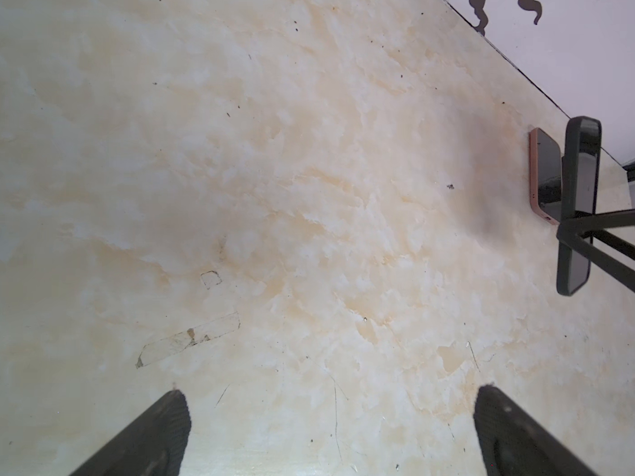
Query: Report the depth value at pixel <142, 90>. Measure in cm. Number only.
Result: 23.6
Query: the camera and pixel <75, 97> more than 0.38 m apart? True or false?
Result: False
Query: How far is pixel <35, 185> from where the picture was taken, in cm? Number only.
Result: 19.7
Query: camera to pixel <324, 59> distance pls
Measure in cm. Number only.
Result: 32.5
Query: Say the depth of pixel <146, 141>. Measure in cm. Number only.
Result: 23.1
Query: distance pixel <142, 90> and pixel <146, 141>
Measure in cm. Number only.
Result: 3.9
